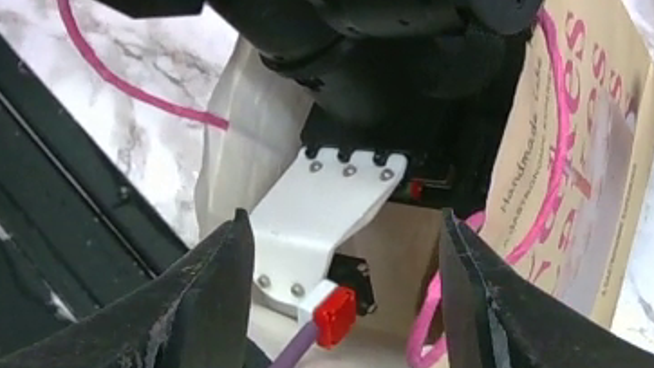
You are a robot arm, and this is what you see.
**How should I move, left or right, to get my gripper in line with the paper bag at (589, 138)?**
right

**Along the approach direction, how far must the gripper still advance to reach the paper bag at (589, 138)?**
13.3 centimetres

